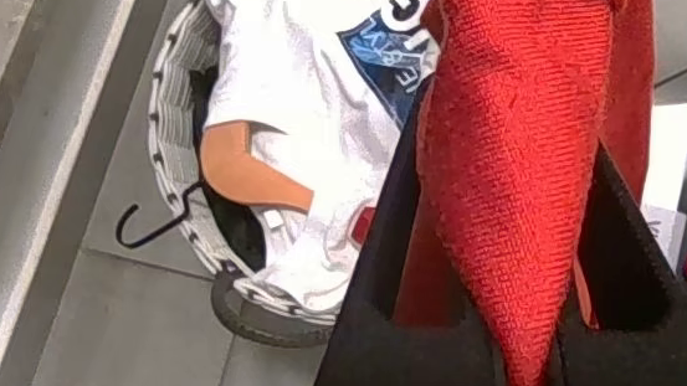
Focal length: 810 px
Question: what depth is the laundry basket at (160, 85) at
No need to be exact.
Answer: 82 cm.

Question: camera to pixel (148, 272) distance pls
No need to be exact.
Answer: 111 cm.

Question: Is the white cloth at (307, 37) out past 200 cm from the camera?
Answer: No.

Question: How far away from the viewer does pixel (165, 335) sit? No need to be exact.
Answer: 108 cm.

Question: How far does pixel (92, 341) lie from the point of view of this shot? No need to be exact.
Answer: 109 cm.

